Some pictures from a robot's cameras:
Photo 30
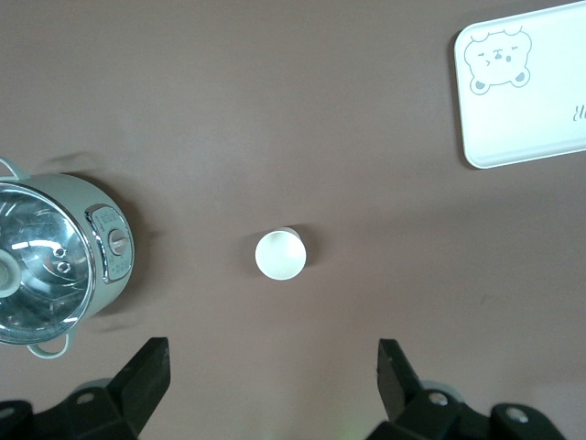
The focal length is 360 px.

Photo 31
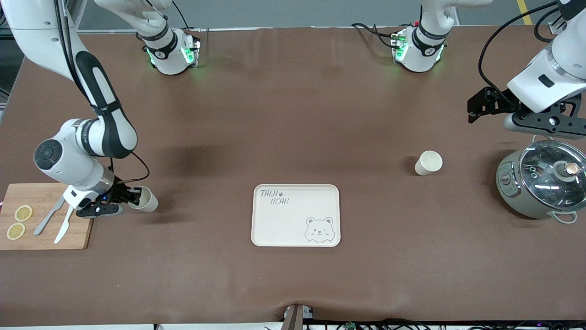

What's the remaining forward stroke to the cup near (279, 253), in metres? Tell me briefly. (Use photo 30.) Around 0.380 metres to go.
